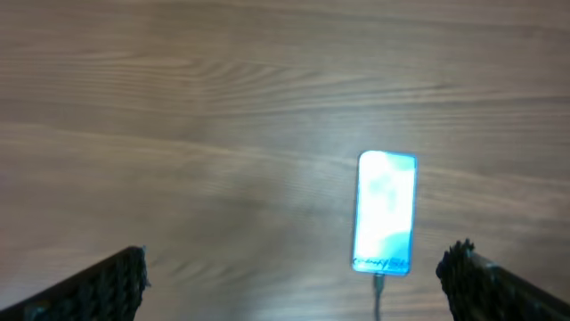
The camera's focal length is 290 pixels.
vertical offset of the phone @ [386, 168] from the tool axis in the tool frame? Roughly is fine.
down 11 centimetres

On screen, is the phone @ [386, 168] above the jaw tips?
yes

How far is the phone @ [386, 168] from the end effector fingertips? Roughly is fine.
33 centimetres

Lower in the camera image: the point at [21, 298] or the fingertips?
the point at [21, 298]

